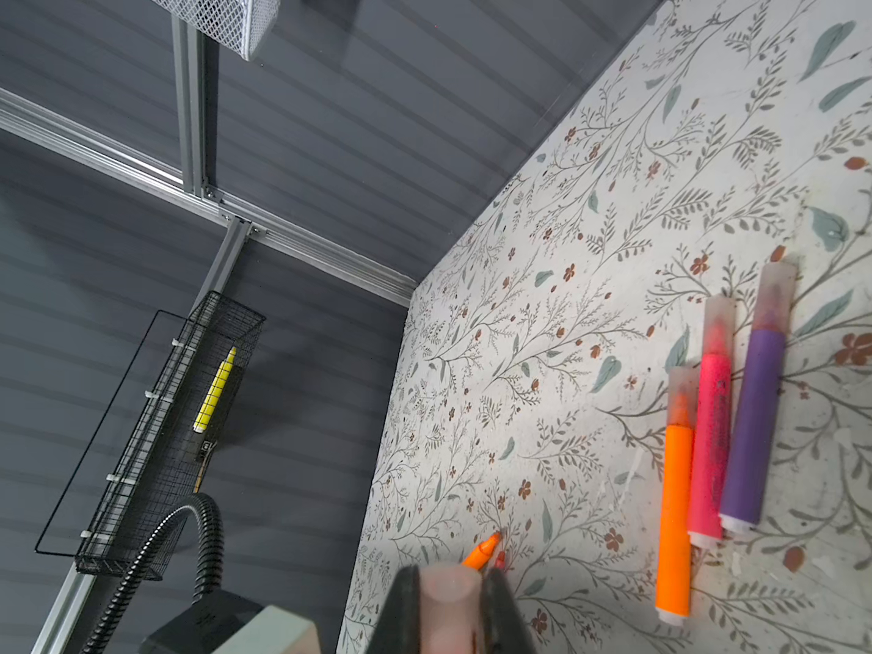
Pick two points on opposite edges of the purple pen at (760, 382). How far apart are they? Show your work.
True size: about 13.7 cm
Opposite edges: (736, 535), (780, 262)
Size in the image = sqrt((780 - 736)^2 + (535 - 262)^2) = 277 px
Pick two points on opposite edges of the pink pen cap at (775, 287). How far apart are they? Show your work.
True size: about 3.9 cm
Opposite edges: (769, 330), (780, 261)
Size in the image = sqrt((780 - 769)^2 + (330 - 261)^2) = 70 px
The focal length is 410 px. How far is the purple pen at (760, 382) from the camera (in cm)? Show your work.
Depth = focal length * true size / size in the image = 410 * 13.7 / 277 = 20.3 cm
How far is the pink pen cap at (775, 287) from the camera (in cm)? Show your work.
Depth = focal length * true size / size in the image = 410 * 3.9 / 70 = 22.8 cm
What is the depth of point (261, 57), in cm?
56.5
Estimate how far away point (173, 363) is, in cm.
68.8
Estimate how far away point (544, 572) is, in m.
0.313
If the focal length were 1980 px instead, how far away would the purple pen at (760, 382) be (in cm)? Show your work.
Depth = focal length * true size / size in the image = 1980 * 13.7 / 277 = 97.9 cm
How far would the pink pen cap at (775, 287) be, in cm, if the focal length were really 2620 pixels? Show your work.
Depth = focal length * true size / size in the image = 2620 * 3.9 / 70 = 146.0 cm
